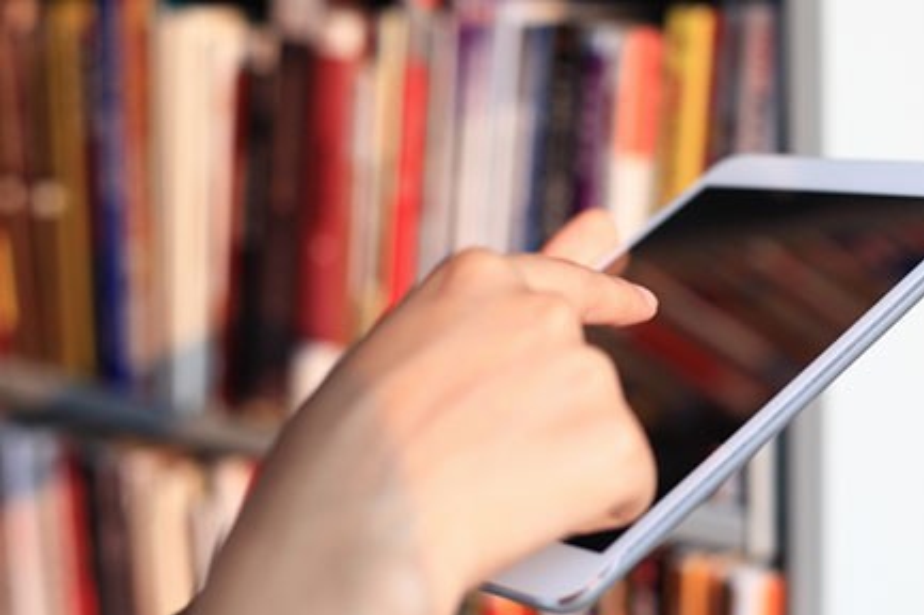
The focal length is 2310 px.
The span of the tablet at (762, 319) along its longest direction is 19.4 cm.
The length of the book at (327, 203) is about 20.9 cm.
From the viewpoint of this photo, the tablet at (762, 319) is 77.0 cm away.
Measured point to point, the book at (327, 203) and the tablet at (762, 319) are 49.4 cm apart.
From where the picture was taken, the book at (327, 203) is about 122.3 cm away.
